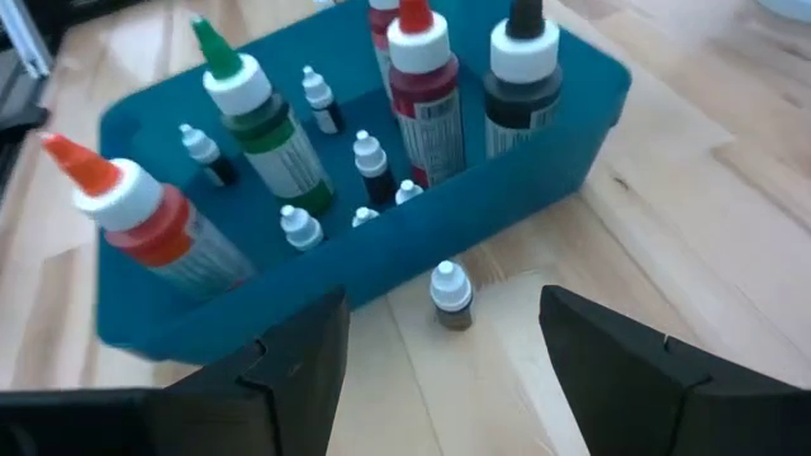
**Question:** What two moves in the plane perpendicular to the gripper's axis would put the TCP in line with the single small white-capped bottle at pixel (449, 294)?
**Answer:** right: 0.7 cm, then down: 3.0 cm

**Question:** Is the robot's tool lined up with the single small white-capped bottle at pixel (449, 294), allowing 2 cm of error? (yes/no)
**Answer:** no

